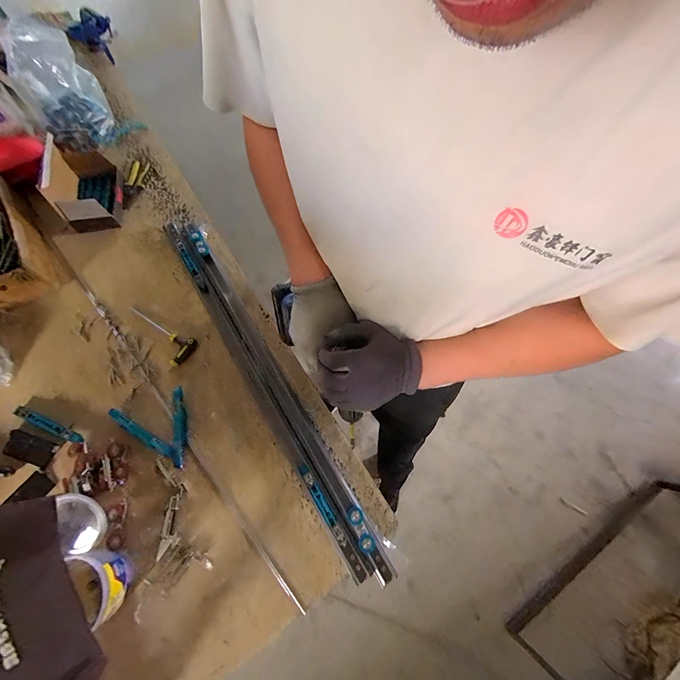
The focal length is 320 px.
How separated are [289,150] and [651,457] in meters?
2.25

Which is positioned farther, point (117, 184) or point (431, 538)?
point (431, 538)

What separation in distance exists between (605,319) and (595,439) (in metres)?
1.73

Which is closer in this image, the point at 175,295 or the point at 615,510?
the point at 175,295

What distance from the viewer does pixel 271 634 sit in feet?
1.82

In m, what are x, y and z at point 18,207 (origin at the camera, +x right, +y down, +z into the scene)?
(-0.749, -0.310, 0.743)

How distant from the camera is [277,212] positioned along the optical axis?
0.43 metres

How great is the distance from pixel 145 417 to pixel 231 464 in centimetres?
21.0

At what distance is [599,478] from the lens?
5.005 ft

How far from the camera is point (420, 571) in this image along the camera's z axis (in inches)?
50.66

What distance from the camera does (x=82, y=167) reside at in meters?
0.89

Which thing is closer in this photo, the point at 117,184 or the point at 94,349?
the point at 94,349

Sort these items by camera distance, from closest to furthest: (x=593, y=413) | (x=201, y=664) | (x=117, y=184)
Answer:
1. (x=201, y=664)
2. (x=117, y=184)
3. (x=593, y=413)

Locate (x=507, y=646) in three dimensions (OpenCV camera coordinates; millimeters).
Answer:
(665, 1213, 1264)

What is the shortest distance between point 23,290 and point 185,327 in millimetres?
373

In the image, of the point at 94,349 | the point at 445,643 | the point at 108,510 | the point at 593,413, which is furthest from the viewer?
the point at 593,413

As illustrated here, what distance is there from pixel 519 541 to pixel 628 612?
0.52m

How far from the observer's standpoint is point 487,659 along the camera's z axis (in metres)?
1.24

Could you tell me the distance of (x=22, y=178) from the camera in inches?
35.85

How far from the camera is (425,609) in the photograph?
1.25m

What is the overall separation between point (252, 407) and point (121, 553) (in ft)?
1.11

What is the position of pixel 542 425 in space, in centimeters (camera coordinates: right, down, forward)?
(101.9, 43.3, 160.7)

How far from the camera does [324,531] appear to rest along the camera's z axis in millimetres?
620
